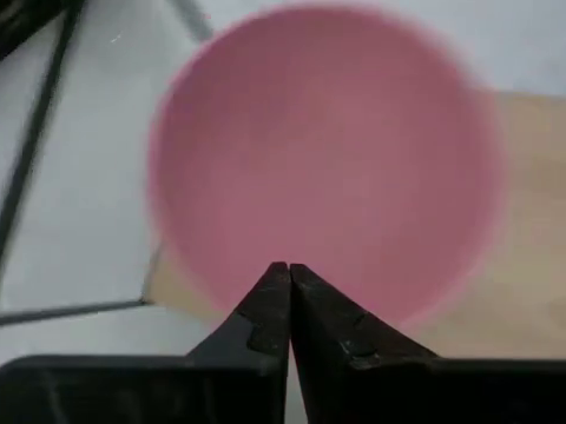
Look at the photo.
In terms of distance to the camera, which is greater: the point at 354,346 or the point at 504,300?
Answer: point at 504,300
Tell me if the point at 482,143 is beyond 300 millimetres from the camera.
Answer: no
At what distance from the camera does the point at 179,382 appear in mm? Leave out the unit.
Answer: 33
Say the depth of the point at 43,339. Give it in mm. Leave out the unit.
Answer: 332
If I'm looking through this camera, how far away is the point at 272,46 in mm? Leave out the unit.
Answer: 187
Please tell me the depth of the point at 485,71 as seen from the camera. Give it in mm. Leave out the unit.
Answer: 314
